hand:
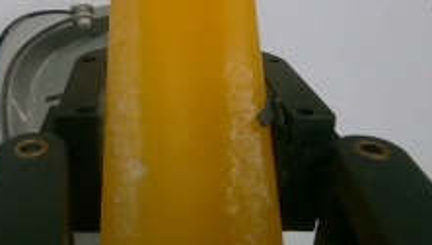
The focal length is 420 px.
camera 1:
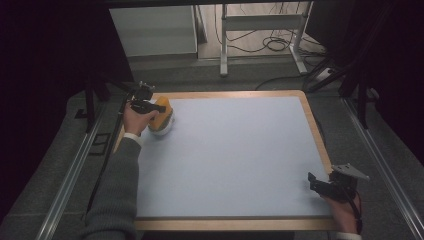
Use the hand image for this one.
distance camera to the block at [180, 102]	8.1 centimeters.
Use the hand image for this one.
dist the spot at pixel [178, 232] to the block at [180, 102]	2.4 centimeters.
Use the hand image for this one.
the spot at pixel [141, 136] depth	7.7 centimeters.
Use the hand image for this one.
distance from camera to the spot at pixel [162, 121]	7.9 centimeters.
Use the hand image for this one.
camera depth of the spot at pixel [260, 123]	8.2 centimeters.
